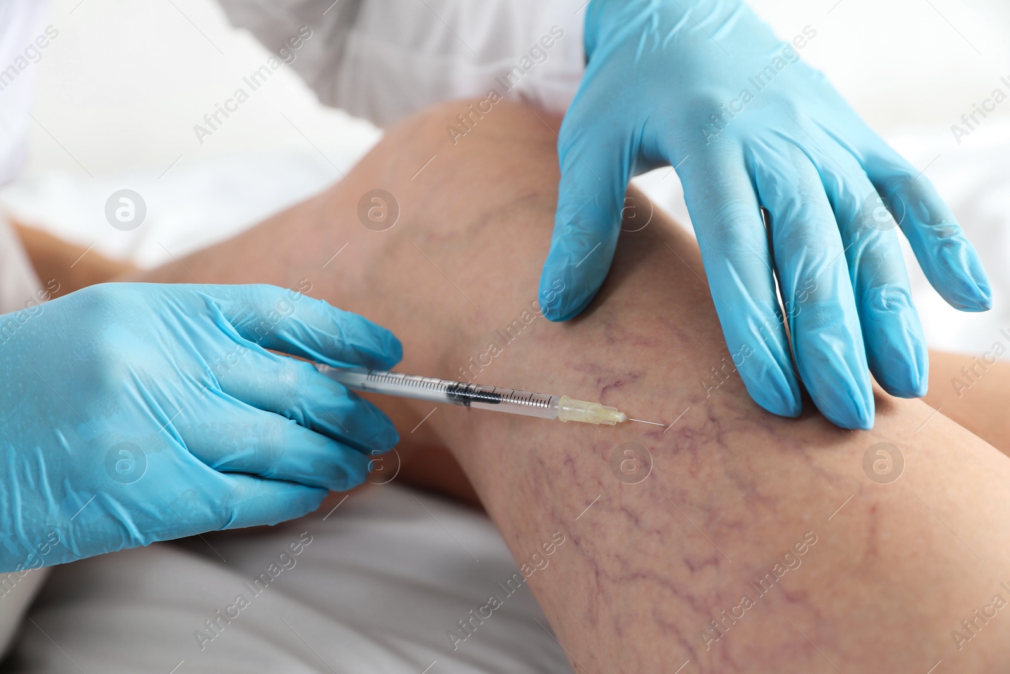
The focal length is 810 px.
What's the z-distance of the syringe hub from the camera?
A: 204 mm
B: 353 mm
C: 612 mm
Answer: A: 204 mm
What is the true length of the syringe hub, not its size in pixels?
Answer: 18 mm
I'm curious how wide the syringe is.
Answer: 6 mm
